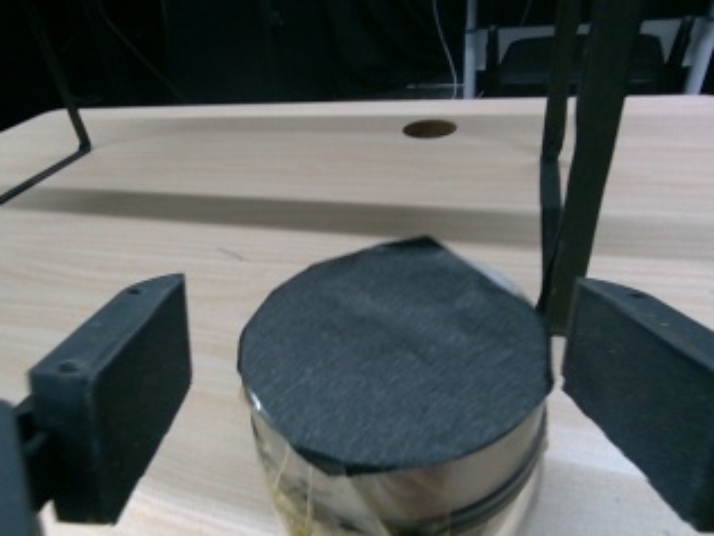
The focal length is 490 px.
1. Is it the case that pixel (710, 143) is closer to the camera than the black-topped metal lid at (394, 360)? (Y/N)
N
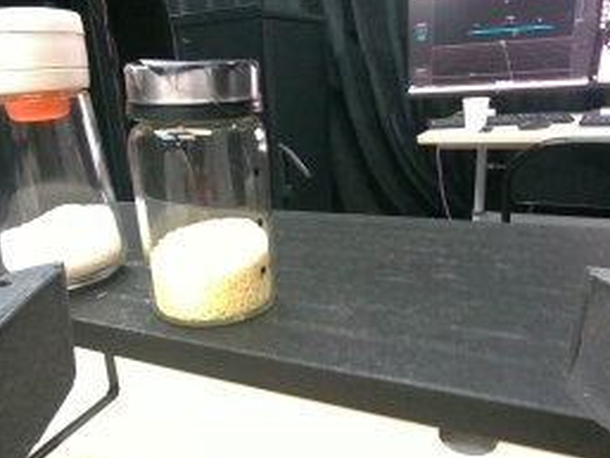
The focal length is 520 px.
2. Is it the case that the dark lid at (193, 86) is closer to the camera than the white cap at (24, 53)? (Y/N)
Y
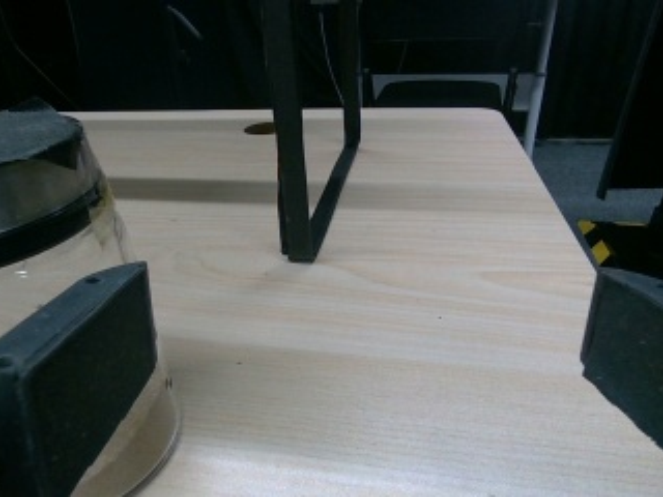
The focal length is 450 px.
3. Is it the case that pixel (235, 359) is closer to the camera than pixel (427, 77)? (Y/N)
Y
